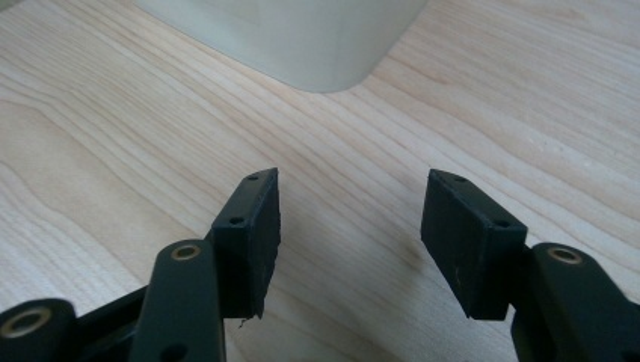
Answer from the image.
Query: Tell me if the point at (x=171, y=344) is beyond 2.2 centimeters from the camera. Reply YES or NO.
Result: YES
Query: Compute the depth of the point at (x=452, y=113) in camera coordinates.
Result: 14.1 centimeters
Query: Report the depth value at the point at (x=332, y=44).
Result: 11.7 centimeters
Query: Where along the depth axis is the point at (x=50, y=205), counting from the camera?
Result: 11.2 centimeters
